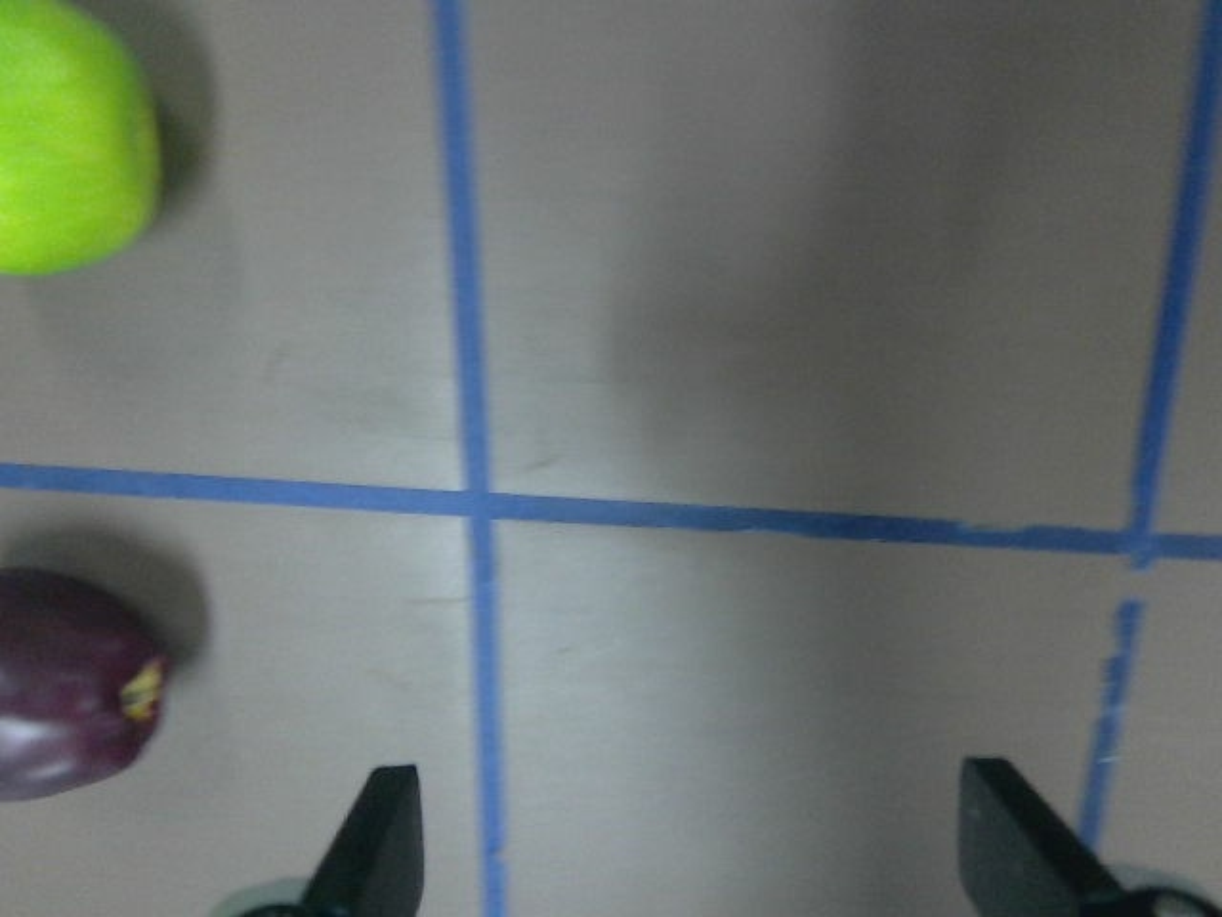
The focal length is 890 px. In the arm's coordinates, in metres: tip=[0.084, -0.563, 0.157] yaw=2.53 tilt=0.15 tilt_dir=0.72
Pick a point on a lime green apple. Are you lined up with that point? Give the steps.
Lime green apple: at (79, 123)
Spot straight below the gripper: (669, 504)
Gap right in the image ≈ -0.156 m
Gap up in the image ≈ 0.128 m
Image right, in the arm's axes = (cos(yaw), sin(yaw)) = (cos(2.53), sin(2.53)) = (-0.819, 0.574)
Image up, in the arm's axes = (-sin(yaw), cos(yaw)) = (-0.574, -0.819)
Move = gap right × image right + gap up × image up = -0.156 × (-0.819, 0.574) + 0.128 × (-0.574, -0.819) = (0.054, -0.194) m
Goal = tip + move = (0.084, -0.563) + (0.054, -0.194) = (0.138, -0.757) m
Length of the move = √(0.054² + (-0.194)²) = 0.201 m
Lined up (within 0.02 m)? 0.201 ≥ 0.02, so no
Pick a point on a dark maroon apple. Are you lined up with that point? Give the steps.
Dark maroon apple: at (83, 663)
Spot straight below the gripper: (669, 504)
Gap right in the image ≈ -0.193 m
Gap up in the image ≈ -0.036 m
Image right, in the arm's axes = (cos(yaw), sin(yaw)) = (cos(2.53), sin(2.53)) = (-0.819, 0.574)
Image up, in the arm's axes = (-sin(yaw), cos(yaw)) = (-0.574, -0.819)
Move = gap right × image right + gap up × image up = -0.193 × (-0.819, 0.574) + (-0.036) × (-0.574, -0.819) = (0.179, -0.081) m
Goal = tip + move = (0.084, -0.563) + (0.179, -0.081) = (0.263, -0.644) m
Length of the move = √(0.179² + (-0.081)²) = 0.196 m
Lined up (within 0.02 m)? 0.196 ≥ 0.02, so no
